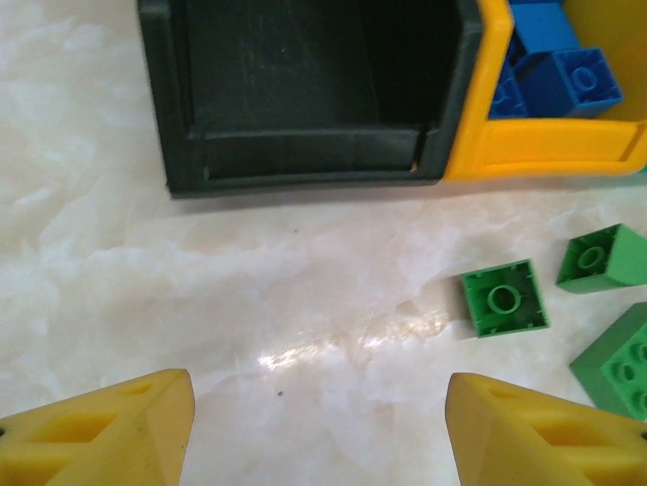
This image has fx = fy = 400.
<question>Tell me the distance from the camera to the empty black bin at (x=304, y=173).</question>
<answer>Roughly 166 mm</answer>
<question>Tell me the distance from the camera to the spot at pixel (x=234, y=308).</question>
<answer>Roughly 177 mm</answer>
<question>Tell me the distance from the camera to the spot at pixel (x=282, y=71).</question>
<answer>Roughly 212 mm</answer>
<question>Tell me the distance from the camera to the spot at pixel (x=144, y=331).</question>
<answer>Roughly 167 mm</answer>
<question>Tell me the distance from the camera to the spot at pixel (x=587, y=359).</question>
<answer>Roughly 201 mm</answer>
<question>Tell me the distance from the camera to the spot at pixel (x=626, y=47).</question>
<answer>Roughly 206 mm</answer>
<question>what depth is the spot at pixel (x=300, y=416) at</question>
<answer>Roughly 171 mm</answer>
